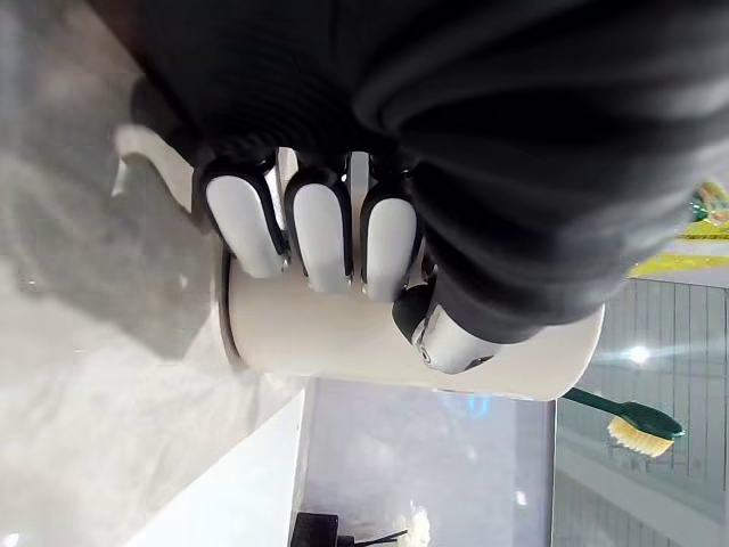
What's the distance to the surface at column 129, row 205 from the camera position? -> It's about 90 mm away.
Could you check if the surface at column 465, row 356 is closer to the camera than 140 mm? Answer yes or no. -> yes
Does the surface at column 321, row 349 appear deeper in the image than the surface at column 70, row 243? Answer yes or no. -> yes
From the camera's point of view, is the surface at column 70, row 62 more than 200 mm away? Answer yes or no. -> no
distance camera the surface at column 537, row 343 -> Around 137 mm.
